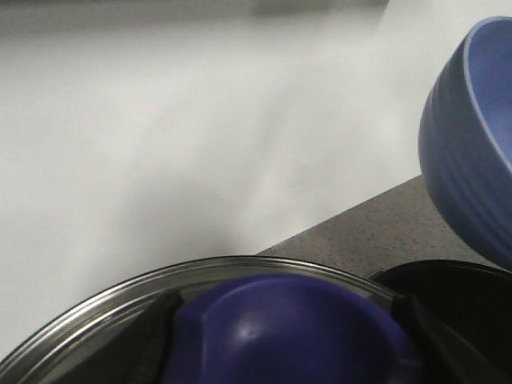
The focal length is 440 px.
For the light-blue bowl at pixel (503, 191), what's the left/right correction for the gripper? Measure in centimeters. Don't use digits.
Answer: Right: ten centimetres.
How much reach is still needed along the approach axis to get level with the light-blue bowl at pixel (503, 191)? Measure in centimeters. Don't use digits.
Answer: Nine centimetres.
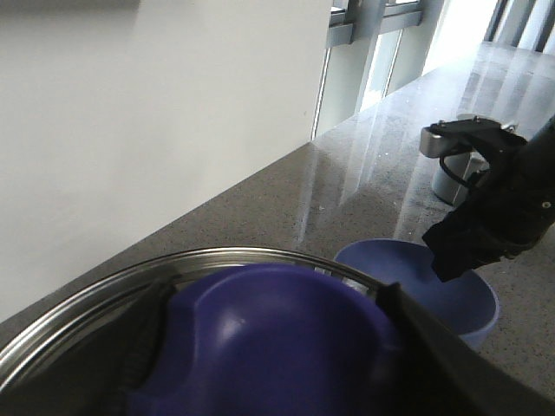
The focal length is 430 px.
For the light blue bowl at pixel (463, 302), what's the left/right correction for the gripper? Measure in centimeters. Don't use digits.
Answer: Right: nineteen centimetres.
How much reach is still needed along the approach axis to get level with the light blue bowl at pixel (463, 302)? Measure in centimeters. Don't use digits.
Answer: Twenty-seven centimetres.
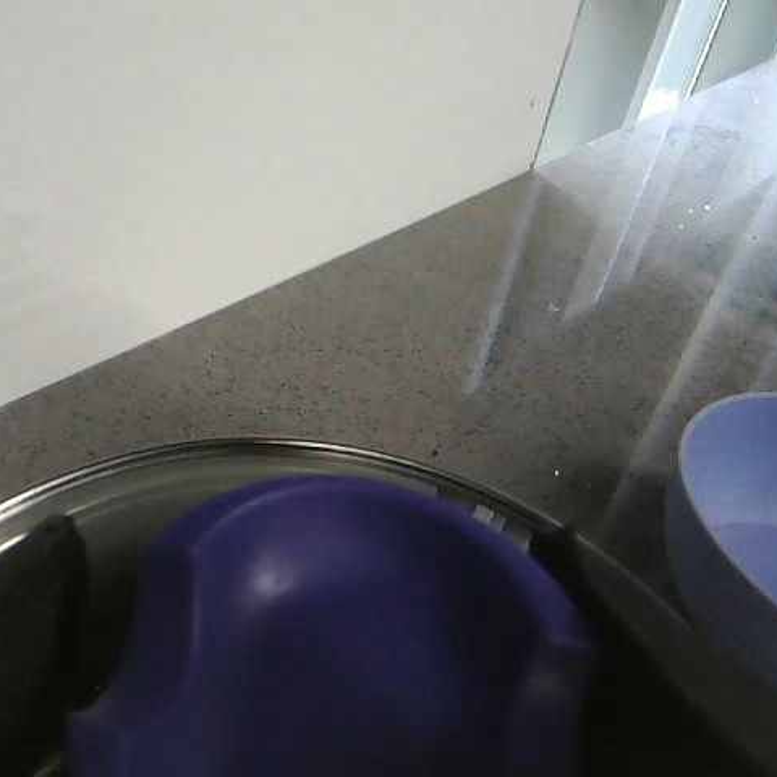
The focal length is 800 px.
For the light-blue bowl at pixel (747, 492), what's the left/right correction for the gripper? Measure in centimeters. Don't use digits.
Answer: Right: twenty-one centimetres.
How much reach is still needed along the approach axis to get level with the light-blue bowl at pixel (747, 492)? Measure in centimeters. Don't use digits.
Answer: Twenty-two centimetres.
